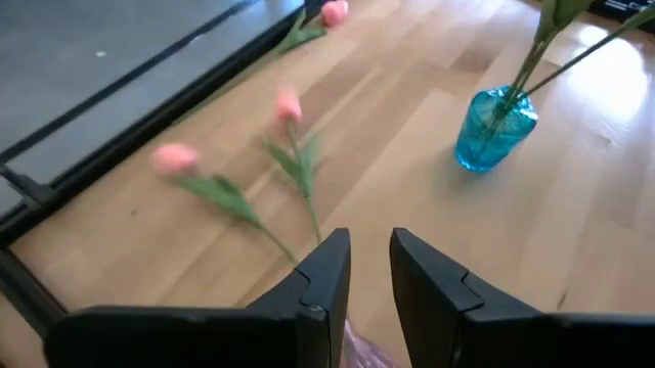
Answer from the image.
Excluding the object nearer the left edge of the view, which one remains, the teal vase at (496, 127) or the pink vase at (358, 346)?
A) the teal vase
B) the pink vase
A
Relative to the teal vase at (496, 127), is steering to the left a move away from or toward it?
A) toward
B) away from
B
